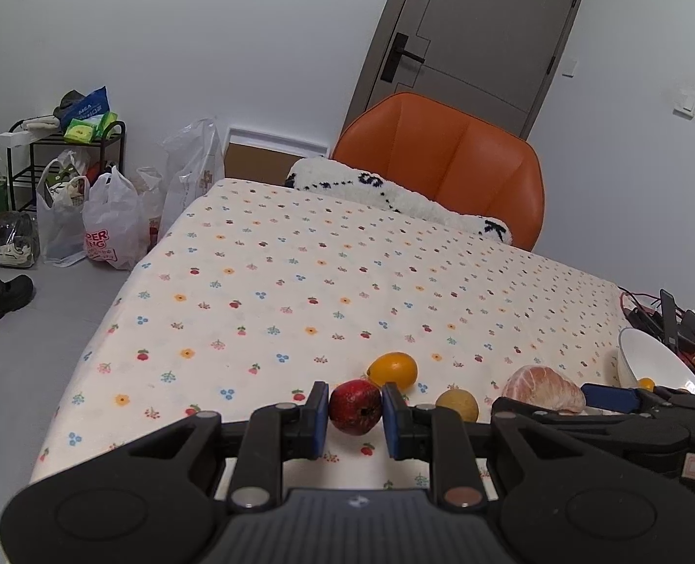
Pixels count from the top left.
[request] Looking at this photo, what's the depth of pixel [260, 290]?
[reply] About 24.8 cm
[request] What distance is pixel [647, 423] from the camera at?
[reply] About 12.4 cm
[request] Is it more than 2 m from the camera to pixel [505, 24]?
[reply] No
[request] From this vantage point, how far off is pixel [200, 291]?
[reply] About 22.9 cm
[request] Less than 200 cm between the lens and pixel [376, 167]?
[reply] Yes
